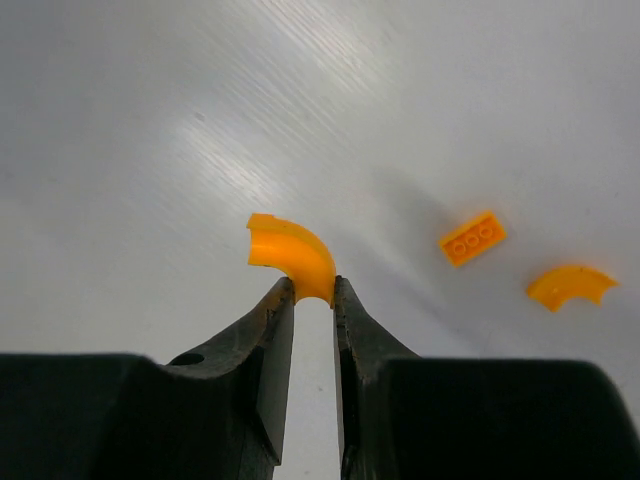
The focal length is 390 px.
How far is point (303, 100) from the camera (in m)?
0.21
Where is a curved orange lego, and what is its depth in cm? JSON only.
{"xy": [283, 245], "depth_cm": 13.4}
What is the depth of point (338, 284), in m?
0.13
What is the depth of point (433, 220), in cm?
21.7
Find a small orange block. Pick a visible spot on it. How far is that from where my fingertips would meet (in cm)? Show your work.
Where the fingertips would meet: pixel (314, 286), depth ≈ 14.9 cm
Small orange block: pixel (483, 232), depth ≈ 20.7 cm
Ahead = object depth − fingertip depth = 20.7 − 14.9 = 5.8 cm
Right of the fingertips ≈ 8.8 cm
Down from the fingertips ≈ -2.1 cm
Total distance = √(ahead² + right² + down²) = √(5.8² + 8.8² + (-2.1)²) = 10.7 cm
